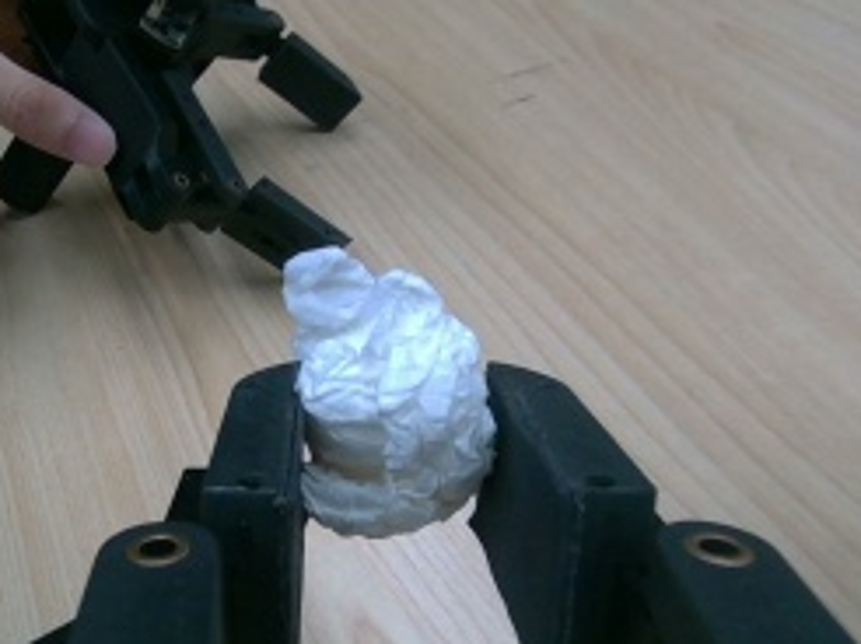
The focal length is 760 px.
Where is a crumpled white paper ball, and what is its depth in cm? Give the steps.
Location: (386, 414)
Edges: (300, 397), (485, 380)
Size in pixels = sqrt((485 - 300)^2 + (397 - 380)^2) = 186 px
Physical size: about 2.2 cm
Depth = focal length * physical size / size in pixels = 760 * 2.2 / 186 = 9.0 cm
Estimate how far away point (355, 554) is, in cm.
20.5
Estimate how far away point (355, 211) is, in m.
0.30
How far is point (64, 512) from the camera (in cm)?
22.2
